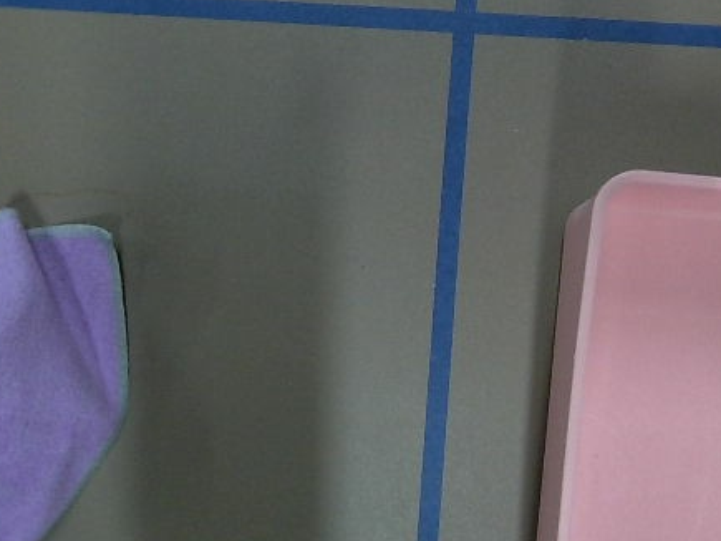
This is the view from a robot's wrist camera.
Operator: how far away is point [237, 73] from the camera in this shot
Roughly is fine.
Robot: 36 cm.
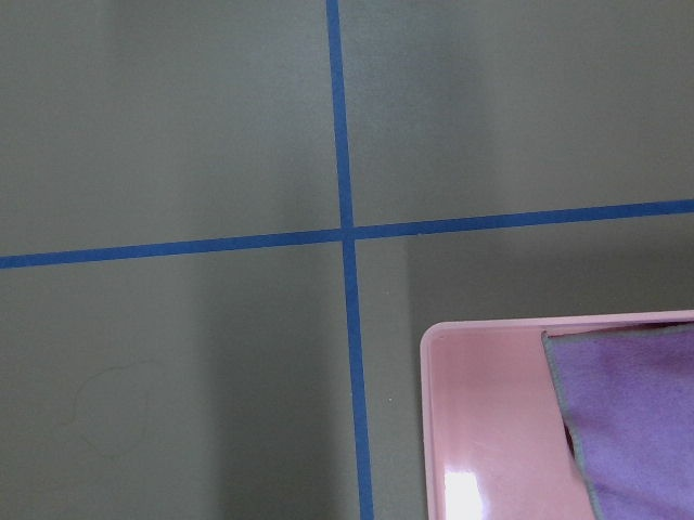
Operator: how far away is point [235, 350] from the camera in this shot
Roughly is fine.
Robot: 39 cm.
